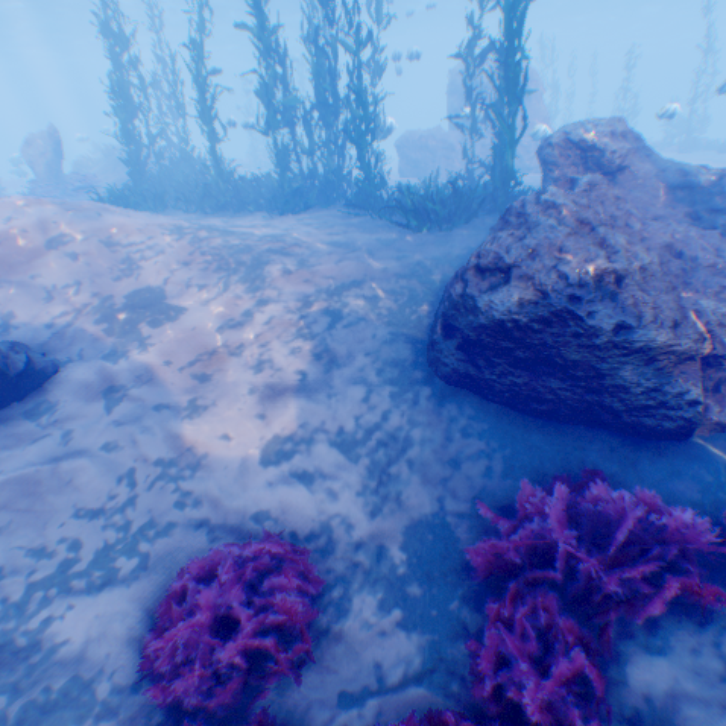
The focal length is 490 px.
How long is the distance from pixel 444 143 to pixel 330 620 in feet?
66.1

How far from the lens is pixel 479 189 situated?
1102cm

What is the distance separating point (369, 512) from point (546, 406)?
2403 mm

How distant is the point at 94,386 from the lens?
6.22m

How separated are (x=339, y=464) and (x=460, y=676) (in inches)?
93.6

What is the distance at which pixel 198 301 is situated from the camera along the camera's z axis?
7429 millimetres

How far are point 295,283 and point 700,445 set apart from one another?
579 centimetres

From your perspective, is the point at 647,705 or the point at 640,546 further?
the point at 640,546

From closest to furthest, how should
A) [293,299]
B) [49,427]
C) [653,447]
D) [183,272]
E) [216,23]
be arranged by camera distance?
[653,447] → [49,427] → [293,299] → [183,272] → [216,23]

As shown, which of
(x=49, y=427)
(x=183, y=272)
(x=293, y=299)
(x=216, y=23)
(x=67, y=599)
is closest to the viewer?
(x=67, y=599)

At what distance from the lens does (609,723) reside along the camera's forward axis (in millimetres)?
3434

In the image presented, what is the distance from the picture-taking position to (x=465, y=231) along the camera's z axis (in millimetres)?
9461

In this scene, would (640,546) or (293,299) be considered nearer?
(640,546)

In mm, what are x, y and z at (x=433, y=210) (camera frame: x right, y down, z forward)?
(1413, -3048, 9623)

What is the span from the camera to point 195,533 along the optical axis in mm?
4939

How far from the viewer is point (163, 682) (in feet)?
12.3

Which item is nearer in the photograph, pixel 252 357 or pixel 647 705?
pixel 647 705

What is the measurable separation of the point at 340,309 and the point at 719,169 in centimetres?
667

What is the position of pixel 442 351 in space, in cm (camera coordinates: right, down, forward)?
(104, -15, 630)

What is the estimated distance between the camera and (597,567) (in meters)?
4.05

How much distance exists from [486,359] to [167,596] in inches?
161

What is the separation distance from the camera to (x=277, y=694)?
395cm

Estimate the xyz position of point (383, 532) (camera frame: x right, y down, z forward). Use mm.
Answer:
(214, 1739, 5020)
